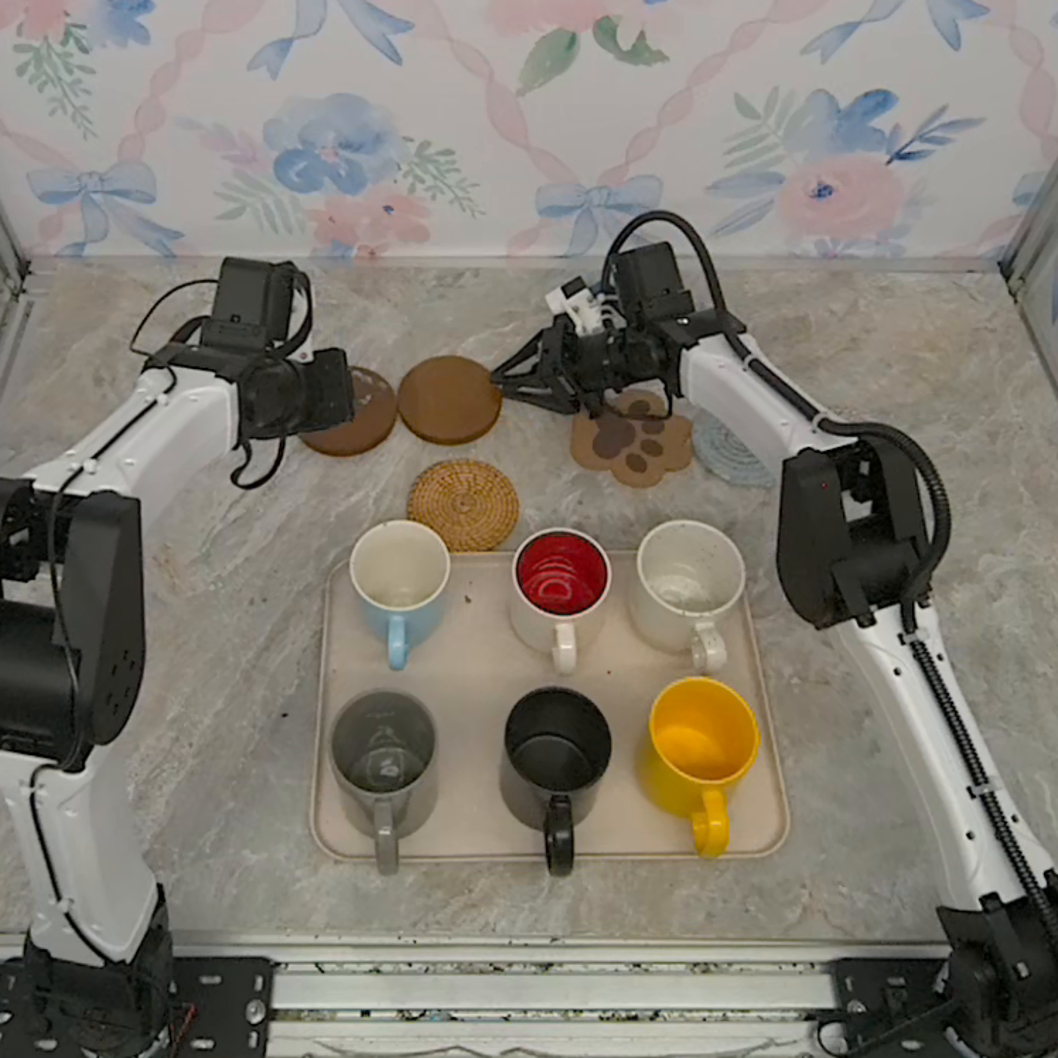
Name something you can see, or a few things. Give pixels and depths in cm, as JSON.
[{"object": "rattan woven round coaster", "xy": [471, 505], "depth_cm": 102.2}, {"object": "black mug", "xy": [553, 761], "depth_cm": 86.6}, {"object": "aluminium base rail", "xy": [389, 1053], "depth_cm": 74.2}, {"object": "yellow mug", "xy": [703, 733], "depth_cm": 85.9}, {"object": "beige serving tray", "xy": [473, 662], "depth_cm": 93.0}, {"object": "grey mug", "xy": [385, 751], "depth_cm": 84.2}]
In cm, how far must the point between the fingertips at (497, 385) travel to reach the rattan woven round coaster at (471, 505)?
14.7
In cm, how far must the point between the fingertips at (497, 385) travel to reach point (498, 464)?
9.4
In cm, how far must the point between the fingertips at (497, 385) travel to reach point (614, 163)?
28.2
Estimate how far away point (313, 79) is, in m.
1.079
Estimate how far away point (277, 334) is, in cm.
80.7
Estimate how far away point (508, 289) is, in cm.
121.0
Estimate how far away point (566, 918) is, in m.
0.798
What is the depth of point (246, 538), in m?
1.005
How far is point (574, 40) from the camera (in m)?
1.048
